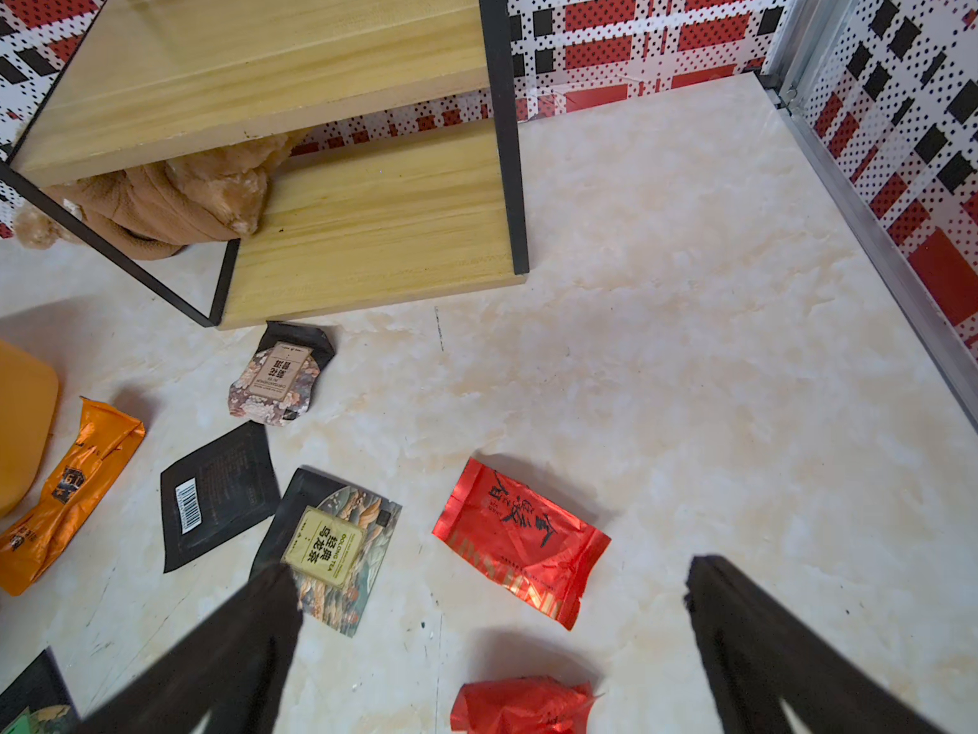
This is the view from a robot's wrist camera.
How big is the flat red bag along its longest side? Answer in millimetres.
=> 102mm.
